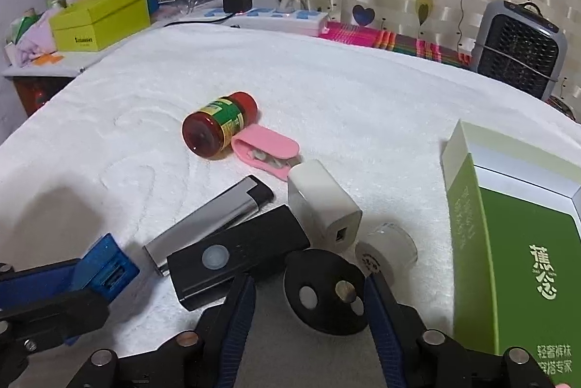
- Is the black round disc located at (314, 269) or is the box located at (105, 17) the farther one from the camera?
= box
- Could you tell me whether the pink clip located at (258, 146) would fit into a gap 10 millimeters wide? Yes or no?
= no
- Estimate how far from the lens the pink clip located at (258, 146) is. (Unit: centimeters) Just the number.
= 17.5
